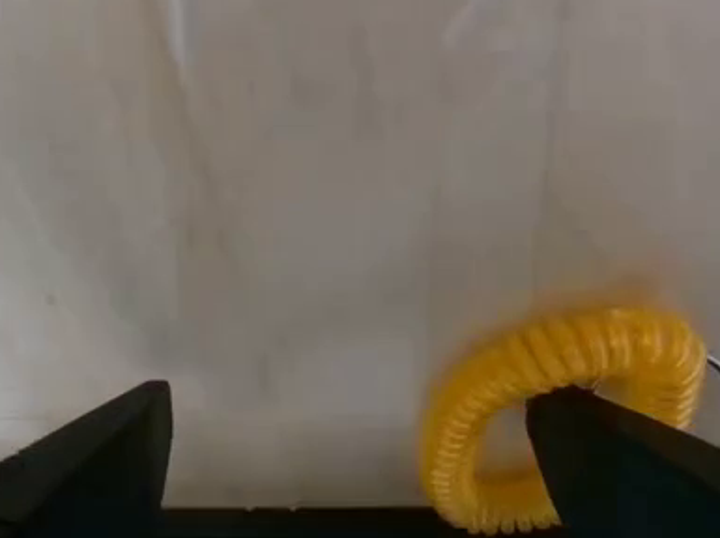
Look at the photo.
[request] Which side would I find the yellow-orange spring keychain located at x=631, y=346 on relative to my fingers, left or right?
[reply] Right
